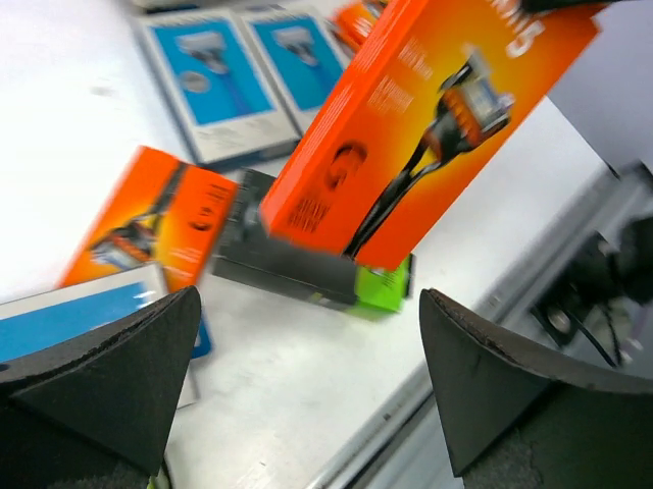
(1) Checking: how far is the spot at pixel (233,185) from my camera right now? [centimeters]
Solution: 40.4 centimeters, roughly.
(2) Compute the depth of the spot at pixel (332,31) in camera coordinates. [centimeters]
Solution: Close to 54.2 centimeters.
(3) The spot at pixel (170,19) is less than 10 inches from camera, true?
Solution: no
